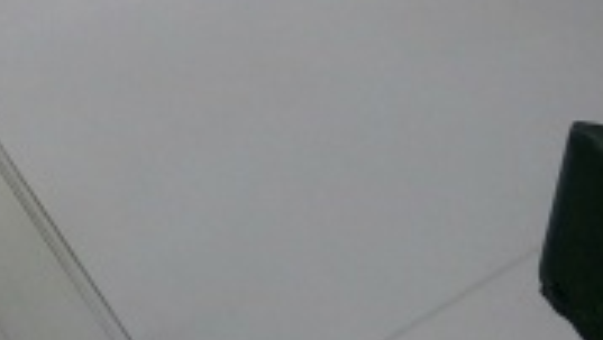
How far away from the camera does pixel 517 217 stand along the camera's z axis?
313 mm

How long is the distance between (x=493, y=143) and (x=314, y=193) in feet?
0.33

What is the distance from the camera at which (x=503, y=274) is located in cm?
28.8

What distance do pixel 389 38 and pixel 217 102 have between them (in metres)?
0.11

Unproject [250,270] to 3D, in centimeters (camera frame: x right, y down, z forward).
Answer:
(-1.8, 3.6, 25.4)

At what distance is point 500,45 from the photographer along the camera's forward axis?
1.334 feet

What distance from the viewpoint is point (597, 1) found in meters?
0.47

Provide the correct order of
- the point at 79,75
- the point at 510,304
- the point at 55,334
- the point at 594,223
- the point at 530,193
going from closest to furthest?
the point at 594,223 → the point at 55,334 → the point at 510,304 → the point at 79,75 → the point at 530,193

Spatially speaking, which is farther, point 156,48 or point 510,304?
point 156,48

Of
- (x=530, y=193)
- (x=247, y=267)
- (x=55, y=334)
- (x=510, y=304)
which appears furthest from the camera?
(x=530, y=193)

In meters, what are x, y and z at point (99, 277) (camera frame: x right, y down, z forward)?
(-0.067, 0.036, 0.234)

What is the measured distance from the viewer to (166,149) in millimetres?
285

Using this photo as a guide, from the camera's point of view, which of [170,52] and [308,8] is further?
[308,8]

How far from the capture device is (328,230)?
278 mm

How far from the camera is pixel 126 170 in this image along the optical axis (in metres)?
0.27

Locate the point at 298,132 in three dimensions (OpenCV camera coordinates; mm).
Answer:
(-2, -15, 313)

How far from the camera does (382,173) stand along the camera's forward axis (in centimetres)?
30.9

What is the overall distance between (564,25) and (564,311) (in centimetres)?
37.1

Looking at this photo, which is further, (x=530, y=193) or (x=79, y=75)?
(x=530, y=193)

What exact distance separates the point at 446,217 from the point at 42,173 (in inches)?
6.24

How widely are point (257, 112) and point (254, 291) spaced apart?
0.310 ft

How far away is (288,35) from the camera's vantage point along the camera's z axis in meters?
0.36
